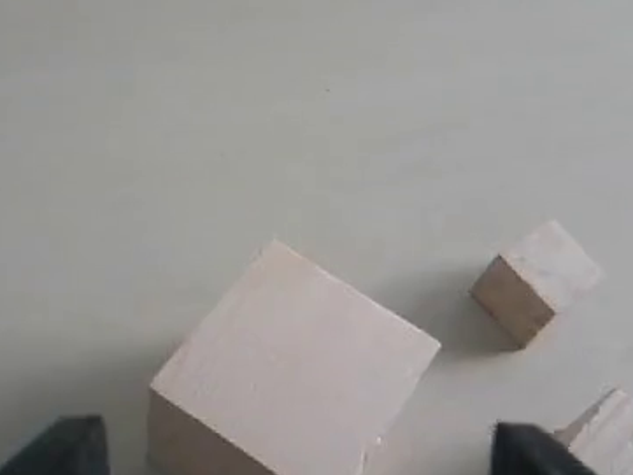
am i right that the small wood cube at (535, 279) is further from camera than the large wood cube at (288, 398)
yes
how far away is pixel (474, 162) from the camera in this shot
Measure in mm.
~492 mm
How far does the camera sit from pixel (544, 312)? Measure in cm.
~40.1 cm
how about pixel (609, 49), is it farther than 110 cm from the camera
no
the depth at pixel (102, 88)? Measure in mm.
~472 mm
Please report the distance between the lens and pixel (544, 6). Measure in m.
~0.580 m
